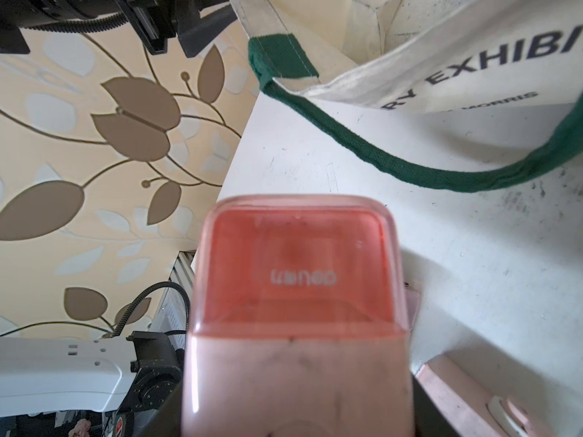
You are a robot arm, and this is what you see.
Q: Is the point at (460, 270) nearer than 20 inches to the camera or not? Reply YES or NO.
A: YES
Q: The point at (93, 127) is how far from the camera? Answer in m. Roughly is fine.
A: 0.45 meters
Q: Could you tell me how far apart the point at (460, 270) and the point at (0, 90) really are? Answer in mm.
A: 661 millimeters
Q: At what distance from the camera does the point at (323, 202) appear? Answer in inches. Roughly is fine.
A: 3 inches
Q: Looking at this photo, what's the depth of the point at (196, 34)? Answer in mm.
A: 233 millimeters
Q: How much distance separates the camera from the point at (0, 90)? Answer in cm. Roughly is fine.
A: 37 centimeters
